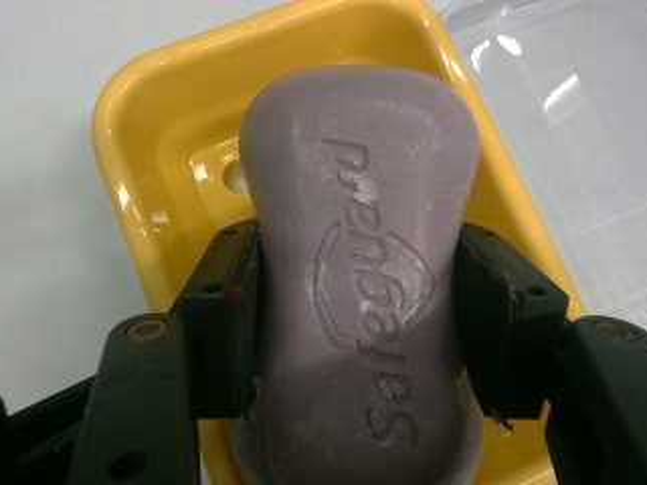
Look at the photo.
please estimate depth for the spot at pixel column 47, row 342
Answer in meters.

About 0.134 m

Based on this photo, what's the distance between the yellow soap dish at column 136, row 130 and the purple soap bar at column 360, row 273? Answer in meters.

About 0.075 m

how far away is the spot at pixel column 185, row 192 from the spot at pixel column 47, row 342
Answer in meters.

About 0.063 m

Give the depth of the yellow soap dish at column 136, row 130 relative to the camera. Answer in meters.

About 0.116 m

I want to know how far the purple soap bar at column 360, row 273 is from the camera. Answer in meters.

About 0.082 m

Guess how far the spot at pixel column 524, row 59 is from the lens. Answer in meters.

About 0.154 m

I'd like the distance from the camera to the spot at pixel column 239, row 366. Answer in meters.

About 0.076 m

